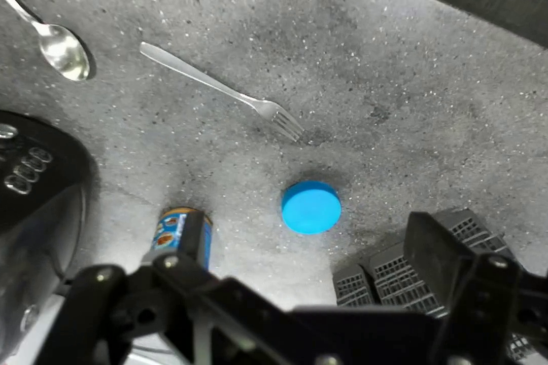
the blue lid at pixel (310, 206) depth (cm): 44.9
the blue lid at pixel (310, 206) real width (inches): 2.8
